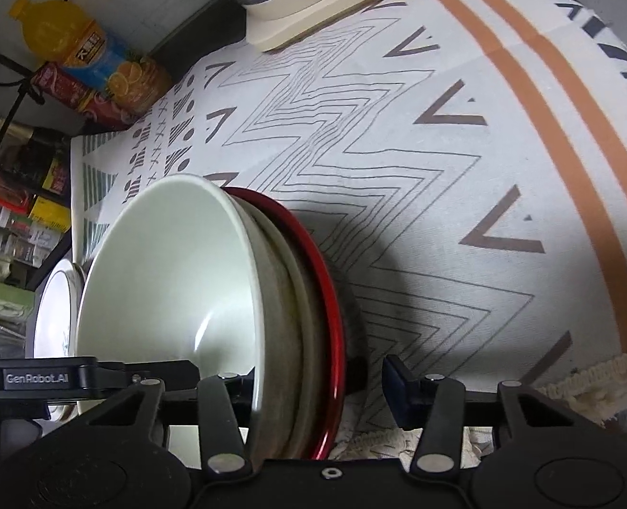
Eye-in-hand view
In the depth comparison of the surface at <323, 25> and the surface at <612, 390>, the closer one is the surface at <612, 390>.
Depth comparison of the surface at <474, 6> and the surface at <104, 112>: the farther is the surface at <104, 112>.
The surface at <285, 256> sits 11.2 centimetres from the camera.
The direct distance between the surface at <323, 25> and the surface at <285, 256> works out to 29.9 centimetres.
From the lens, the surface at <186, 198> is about 14.6 centimetres away.
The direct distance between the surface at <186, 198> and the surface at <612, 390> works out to 22.3 centimetres.
